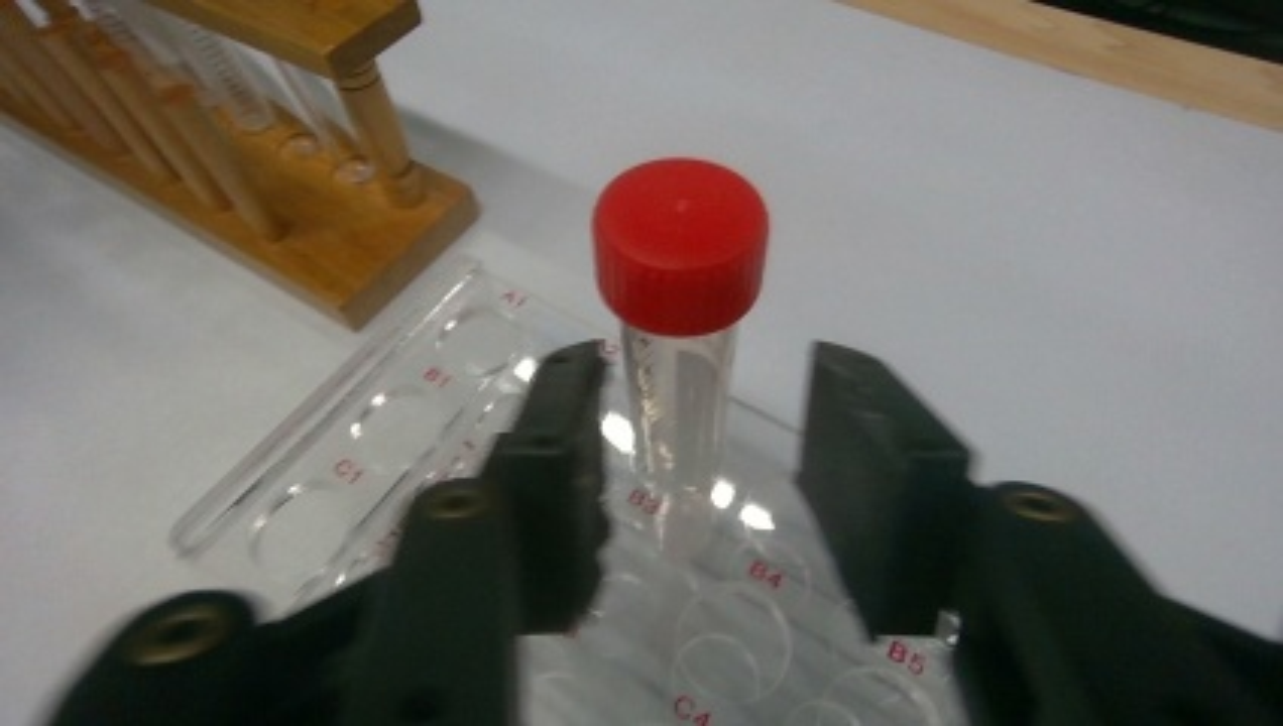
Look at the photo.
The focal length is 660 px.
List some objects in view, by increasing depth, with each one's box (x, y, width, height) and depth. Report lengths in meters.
clear vial with red cap: [593, 157, 176, 397], 0.073 m
glass test tube: [272, 57, 103, 128], 0.220 m
wooden test tube rack: [0, 0, 478, 327], 0.228 m
glass test tube: [163, 15, 112, 118], 0.244 m

